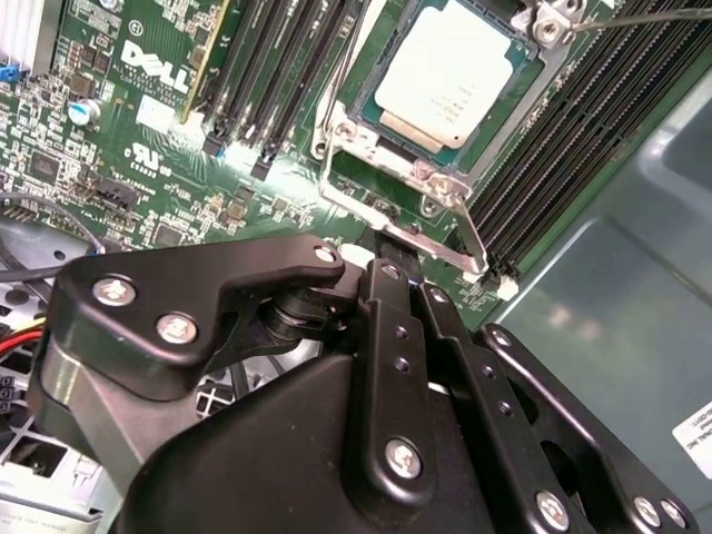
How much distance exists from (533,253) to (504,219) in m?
0.025

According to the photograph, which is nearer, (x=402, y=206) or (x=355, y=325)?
(x=355, y=325)

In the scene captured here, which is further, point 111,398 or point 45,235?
point 45,235

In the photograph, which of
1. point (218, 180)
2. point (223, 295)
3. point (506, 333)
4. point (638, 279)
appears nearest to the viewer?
point (223, 295)

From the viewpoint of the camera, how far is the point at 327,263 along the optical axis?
0.115 metres

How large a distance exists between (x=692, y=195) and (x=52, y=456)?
0.915 feet

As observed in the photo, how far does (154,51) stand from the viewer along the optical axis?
168mm

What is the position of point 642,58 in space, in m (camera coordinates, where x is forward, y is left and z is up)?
(0.170, -0.112, 0.080)

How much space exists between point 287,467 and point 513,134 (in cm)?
16.7

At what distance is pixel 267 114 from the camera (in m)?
0.177

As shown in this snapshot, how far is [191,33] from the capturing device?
16.5 centimetres

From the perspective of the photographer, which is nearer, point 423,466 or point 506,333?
point 423,466

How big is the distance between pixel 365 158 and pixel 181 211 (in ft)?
0.289

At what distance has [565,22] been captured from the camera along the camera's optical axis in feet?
0.530

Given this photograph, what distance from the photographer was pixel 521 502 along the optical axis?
6.6 cm

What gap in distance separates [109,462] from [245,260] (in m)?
0.046

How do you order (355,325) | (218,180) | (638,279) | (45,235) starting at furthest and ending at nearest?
(45,235)
(218,180)
(638,279)
(355,325)

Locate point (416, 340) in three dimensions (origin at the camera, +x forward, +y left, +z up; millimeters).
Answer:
(97, -14, -17)

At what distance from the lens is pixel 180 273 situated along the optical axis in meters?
0.083

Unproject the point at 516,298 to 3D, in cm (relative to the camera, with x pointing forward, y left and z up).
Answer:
(22.2, -8.2, -1.8)

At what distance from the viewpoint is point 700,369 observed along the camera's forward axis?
0.432ft

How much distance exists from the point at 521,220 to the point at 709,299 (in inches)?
3.18

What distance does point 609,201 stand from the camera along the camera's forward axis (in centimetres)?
19.3
